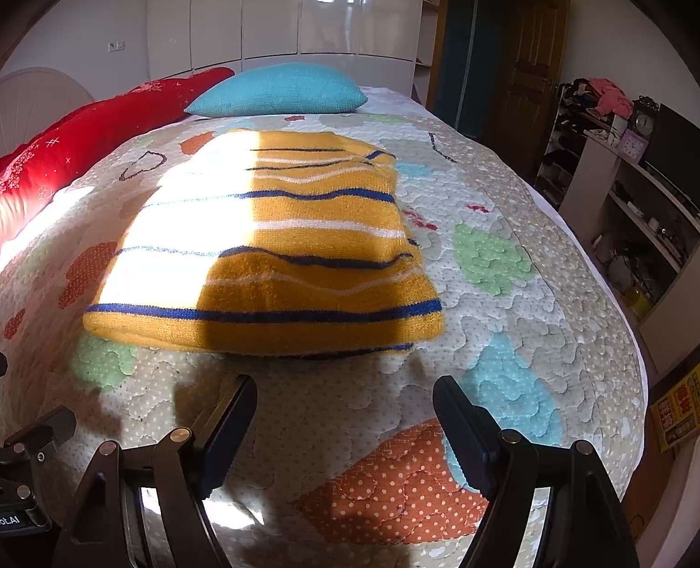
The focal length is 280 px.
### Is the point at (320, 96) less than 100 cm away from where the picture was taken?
yes

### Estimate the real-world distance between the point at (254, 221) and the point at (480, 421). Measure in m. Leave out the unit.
0.145

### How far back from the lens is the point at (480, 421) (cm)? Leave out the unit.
7.6

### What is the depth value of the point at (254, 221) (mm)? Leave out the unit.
148

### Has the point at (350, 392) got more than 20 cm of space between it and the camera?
no

